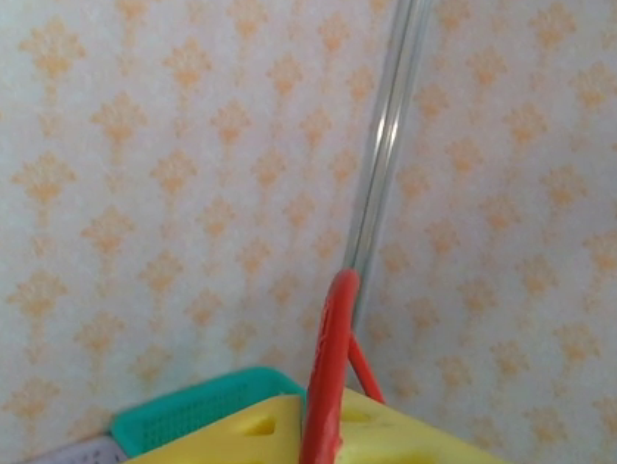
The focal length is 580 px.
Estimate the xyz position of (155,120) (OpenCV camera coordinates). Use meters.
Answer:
(-0.162, -0.118, 0.606)

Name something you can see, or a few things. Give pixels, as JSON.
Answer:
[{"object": "red cable", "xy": [320, 436]}]

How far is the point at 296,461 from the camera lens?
0.07 metres

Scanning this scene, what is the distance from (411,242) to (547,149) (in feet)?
0.79

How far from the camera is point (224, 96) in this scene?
2.155 feet

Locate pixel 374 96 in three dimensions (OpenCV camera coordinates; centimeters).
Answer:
(9.7, -19.9, 84.0)

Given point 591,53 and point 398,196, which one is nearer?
point 591,53

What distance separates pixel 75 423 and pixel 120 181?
293 millimetres

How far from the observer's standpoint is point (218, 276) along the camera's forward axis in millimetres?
756

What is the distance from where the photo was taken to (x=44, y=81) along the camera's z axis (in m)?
0.51

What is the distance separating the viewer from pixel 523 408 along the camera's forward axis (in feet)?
2.56

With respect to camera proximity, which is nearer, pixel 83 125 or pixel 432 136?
pixel 83 125

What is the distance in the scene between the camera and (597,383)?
2.329 ft

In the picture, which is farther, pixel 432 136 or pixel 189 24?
pixel 432 136

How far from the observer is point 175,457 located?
0.231ft

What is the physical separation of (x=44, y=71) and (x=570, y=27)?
1.916ft

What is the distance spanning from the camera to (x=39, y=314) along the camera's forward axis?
596 mm

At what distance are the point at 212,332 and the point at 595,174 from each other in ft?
1.71
